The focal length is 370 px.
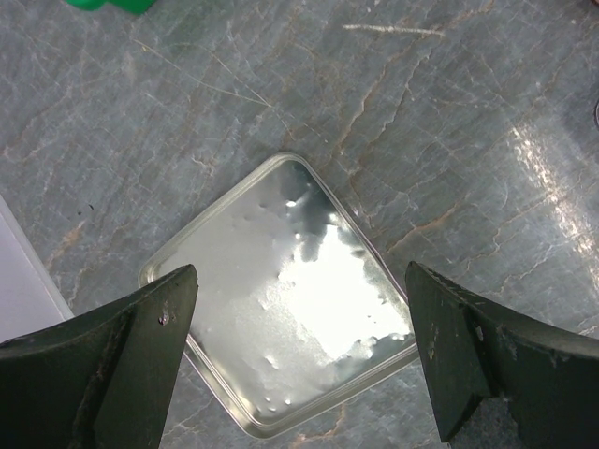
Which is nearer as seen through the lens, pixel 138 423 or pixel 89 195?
pixel 138 423

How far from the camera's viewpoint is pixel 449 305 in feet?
0.339

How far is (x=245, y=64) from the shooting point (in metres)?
0.276

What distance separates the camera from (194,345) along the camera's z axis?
325 millimetres

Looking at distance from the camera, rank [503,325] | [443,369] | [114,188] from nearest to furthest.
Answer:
[503,325]
[443,369]
[114,188]

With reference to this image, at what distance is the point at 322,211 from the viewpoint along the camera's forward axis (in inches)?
11.00

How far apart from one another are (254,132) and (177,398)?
0.255 m

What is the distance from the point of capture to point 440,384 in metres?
0.112

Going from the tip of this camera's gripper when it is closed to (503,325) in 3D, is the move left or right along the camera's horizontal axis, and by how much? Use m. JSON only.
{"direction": "right", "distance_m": 0.047}

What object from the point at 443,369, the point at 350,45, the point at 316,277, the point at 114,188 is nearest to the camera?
the point at 443,369

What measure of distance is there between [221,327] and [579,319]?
271 millimetres

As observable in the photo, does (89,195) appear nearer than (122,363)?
No

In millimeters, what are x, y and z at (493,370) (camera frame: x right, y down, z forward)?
(42, 32, 81)

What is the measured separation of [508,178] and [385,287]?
0.377ft

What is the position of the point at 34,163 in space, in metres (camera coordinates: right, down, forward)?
(-0.252, -0.058, 0.337)

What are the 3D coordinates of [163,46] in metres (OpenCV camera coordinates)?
(-0.112, -0.143, 0.289)

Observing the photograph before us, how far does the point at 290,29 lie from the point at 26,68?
24.4cm

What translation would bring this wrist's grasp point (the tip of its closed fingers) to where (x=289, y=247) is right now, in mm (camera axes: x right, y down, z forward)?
(-10, -2, 140)

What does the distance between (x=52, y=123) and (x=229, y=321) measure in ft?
0.778

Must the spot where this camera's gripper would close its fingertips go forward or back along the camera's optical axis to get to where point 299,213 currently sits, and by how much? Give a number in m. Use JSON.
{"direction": "forward", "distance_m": 0.134}

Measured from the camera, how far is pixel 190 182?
302mm

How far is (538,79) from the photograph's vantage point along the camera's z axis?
233 millimetres

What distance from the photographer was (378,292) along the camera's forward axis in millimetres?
279

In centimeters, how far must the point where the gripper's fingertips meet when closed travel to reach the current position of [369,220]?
13.5

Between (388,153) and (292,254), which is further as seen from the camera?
(292,254)

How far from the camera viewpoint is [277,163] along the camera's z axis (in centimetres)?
28.1

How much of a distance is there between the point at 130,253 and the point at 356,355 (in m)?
0.215
